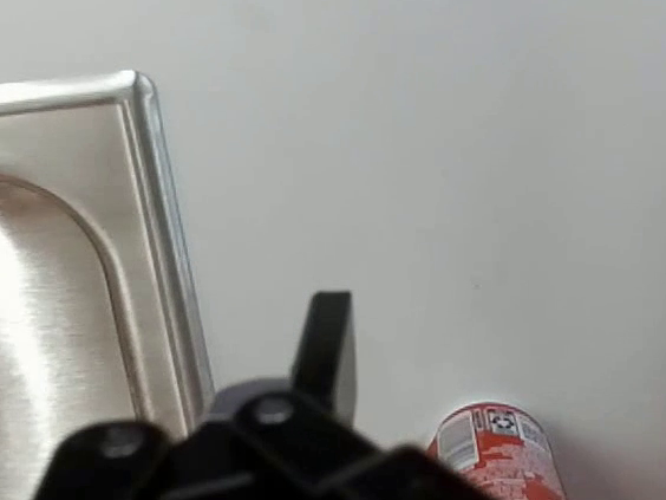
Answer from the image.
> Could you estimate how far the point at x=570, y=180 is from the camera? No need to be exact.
0.34 m, roughly.
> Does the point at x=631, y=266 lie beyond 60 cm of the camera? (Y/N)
N
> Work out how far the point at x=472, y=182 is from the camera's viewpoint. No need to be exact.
Approximately 0.35 m.
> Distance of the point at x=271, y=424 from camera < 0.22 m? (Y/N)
Y
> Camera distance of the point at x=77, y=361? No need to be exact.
The point at x=77, y=361 sits about 0.47 m away.
